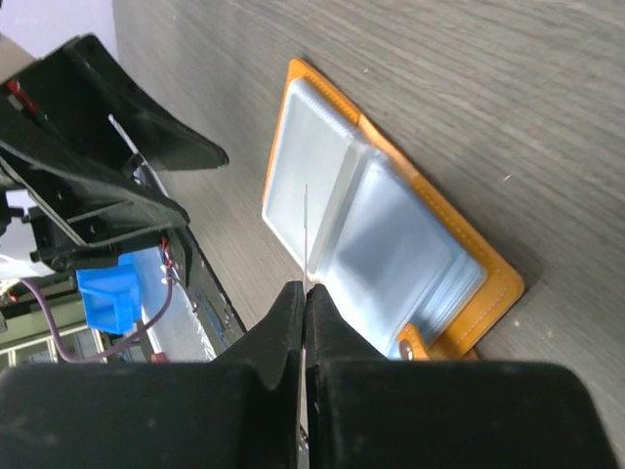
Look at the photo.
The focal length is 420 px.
Question: Point [462, 98] is less than 6 centimeters from camera, true? Return a boolean.
Answer: False

Question: How far into the scene is point [339, 258], counting from the camera, in cm?
Answer: 21.0

Question: Compared with point [362, 418], is point [373, 24] farther from the camera? Return a boolean.
Answer: True

Question: Point [450, 193] vs point [521, 27]: how much deeper into the scene is the first, in cm?
Answer: 3.6

Question: How far apart, point to point, are point [450, 193] and point [521, 27], in cm?
Answer: 5.8

